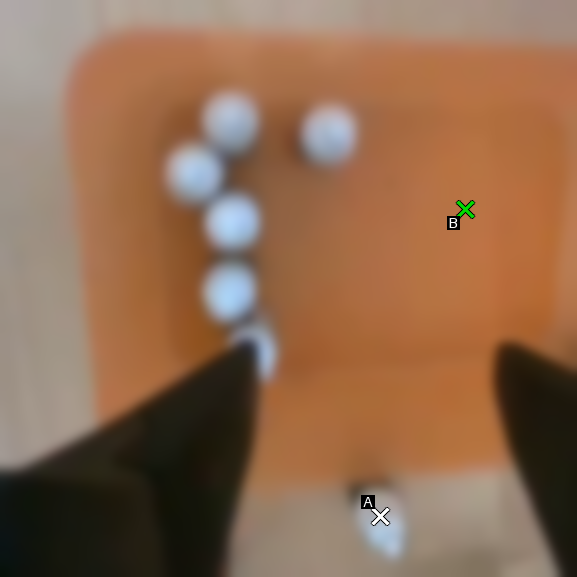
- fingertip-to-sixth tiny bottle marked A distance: 11 centimeters
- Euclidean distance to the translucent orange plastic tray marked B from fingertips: 12 centimeters
